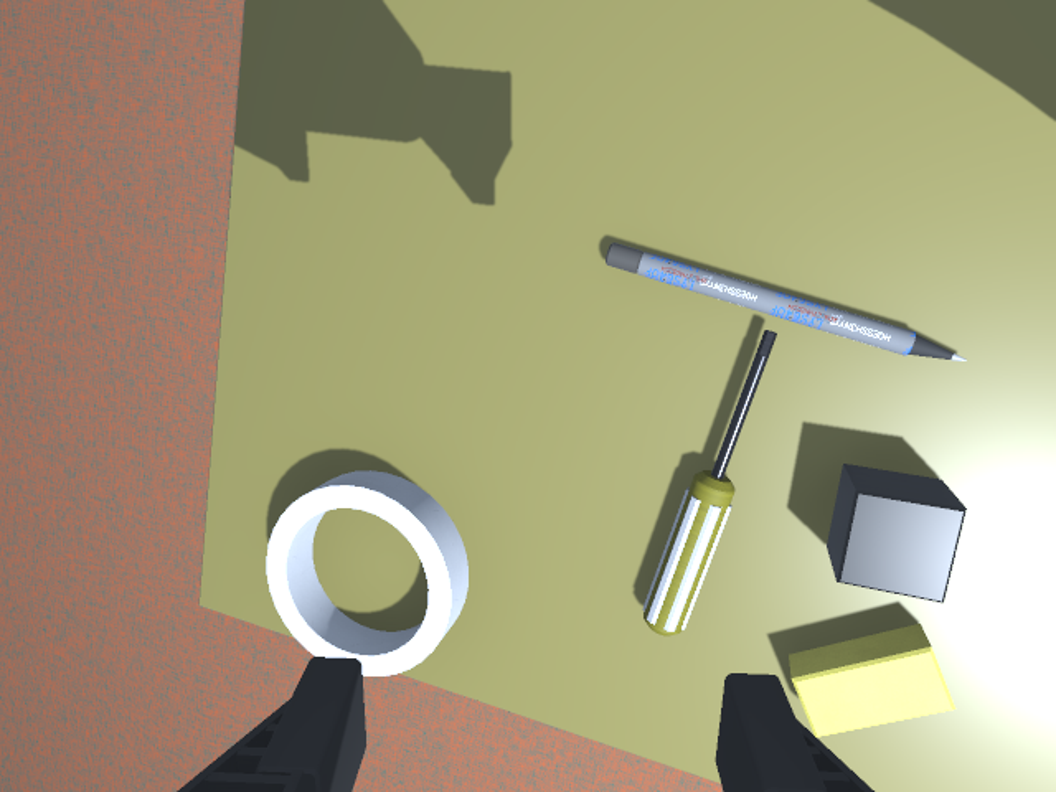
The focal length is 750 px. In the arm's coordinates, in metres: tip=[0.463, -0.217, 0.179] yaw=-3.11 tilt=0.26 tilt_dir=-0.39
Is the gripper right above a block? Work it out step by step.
Block: at (895, 532)
Spot straight below the gripper: (662, 426)
Offset right in the picture ≈ 0.090 m
Offset up in the picture ≈ -0.023 m
Picture right, in the arm's axes = (cos(yaw), sin(yaw)) = (cos(-3.11), sin(-3.11)) = (-1.000, -0.032)
Picture up, in the arm's axes = (-sin(yaw), cos(yaw)) = (0.032, -1.000)
Move = offset right × picture right + offset up × picture up = 0.090 × (-1.000, -0.032) + (-0.023) × (0.032, -1.000) = (-0.091, 0.020) m
Goal = tip + move = (0.463, -0.217) + (-0.091, 0.020) = (0.372, -0.197) m
Length of the move = √((-0.091)² + 0.020²) = 0.093 m
Lined up (within 0.02 m)? 0.093 ≥ 0.02, so no
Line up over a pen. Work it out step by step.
Pen: at (774, 302)
Spot straight below the gripper: (662, 426)
Offset right in the picture ≈ 0.042 m
Offset up in the picture ≈ 0.057 m
Picture right, in the arm's axes = (cos(yaw), sin(yaw)) = (cos(-3.11), sin(-3.11)) = (-1.000, -0.032)
Picture up, in the arm's axes = (-sin(yaw), cos(yaw)) = (0.032, -1.000)
Move = offset right × picture right + offset up × picture up = 0.042 × (-1.000, -0.032) + 0.057 × (0.032, -1.000) = (-0.040, -0.058) m
Goal = tip + move = (0.463, -0.217) + (-0.040, -0.058) = (0.423, -0.275) m
Length of the move = √((-0.040)² + (-0.058)²) = 0.070 m
Already lined up (within 0.02 m)? 0.070 ≥ 0.02, so no
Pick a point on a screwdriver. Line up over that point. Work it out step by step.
Screwdriver: at (700, 522)
Spot straight below the gripper: (662, 426)
Offset right in the picture ≈ 0.020 m
Offset up in the picture ≈ -0.036 m
Picture right, in the arm's axes = (cos(yaw), sin(yaw)) = (cos(-3.11), sin(-3.11)) = (-1.000, -0.032)
Picture up, in the arm's axes = (-sin(yaw), cos(yaw)) = (0.032, -1.000)
Move = offset right × picture right + offset up × picture up = 0.020 × (-1.000, -0.032) + (-0.036) × (0.032, -1.000) = (-0.021, 0.035) m
Goal = tip + move = (0.463, -0.217) + (-0.021, 0.035) = (0.442, -0.182) m
Length of the move = √((-0.021)² + 0.035²) = 0.041 m
Already lined up (within 0.02 m)? 0.041 ≥ 0.02, so no
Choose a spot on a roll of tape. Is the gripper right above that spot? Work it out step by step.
Roll of tape: at (315, 604)
Spot straight below the gripper: (662, 426)
Offset right in the picture ≈ -0.169 m
Offset up in the picture ≈ -0.108 m
Picture right, in the arm's axes = (cos(yaw), sin(yaw)) = (cos(-3.11), sin(-3.11)) = (-1.000, -0.032)
Picture up, in the arm's axes = (-sin(yaw), cos(yaw)) = (0.032, -1.000)
Move = offset right × picture right + offset up × picture up = -0.169 × (-1.000, -0.032) + (-0.108) × (0.032, -1.000) = (0.166, 0.113) m
Goal = tip + move = (0.463, -0.217) + (0.166, 0.113) = (0.629, -0.104) m
Length of the move = √(0.166² + 0.113²) = 0.201 m
Lined up (within 0.02 m)? 0.201 ≥ 0.02, so no
